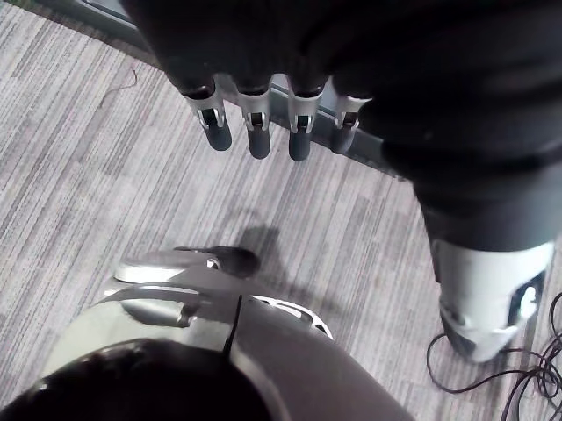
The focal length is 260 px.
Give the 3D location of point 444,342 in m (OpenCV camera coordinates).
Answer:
(0.374, 0.299, 0.642)

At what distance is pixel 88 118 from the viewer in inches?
21.94

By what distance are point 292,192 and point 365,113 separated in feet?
1.800

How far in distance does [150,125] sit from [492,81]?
65.1 cm

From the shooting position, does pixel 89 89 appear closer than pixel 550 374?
Yes

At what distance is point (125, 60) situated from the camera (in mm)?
583

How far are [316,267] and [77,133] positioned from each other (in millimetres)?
578

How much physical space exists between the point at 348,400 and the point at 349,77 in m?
0.126

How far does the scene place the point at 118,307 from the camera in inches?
5.82

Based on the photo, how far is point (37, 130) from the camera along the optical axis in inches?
21.15

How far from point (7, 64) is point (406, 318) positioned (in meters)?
1.028

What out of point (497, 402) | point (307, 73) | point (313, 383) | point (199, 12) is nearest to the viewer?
point (199, 12)

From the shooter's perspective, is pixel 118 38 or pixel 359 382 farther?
pixel 118 38

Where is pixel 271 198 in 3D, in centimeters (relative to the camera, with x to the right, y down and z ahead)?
(-3.9, -4.5, 60.9)

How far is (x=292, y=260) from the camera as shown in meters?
0.601

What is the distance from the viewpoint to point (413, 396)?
613 millimetres

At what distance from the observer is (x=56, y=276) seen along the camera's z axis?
516mm

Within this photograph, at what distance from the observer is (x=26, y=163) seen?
1.731ft

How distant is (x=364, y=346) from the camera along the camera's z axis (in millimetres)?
606

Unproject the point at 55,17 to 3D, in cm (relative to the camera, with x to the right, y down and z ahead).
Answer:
(-50.3, -43.4, 56.4)

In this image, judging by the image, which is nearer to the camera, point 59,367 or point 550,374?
point 59,367

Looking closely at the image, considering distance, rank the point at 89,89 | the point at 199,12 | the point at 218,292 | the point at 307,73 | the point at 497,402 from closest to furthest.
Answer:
the point at 199,12 → the point at 307,73 → the point at 218,292 → the point at 89,89 → the point at 497,402

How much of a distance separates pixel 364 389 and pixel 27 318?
2.150ft
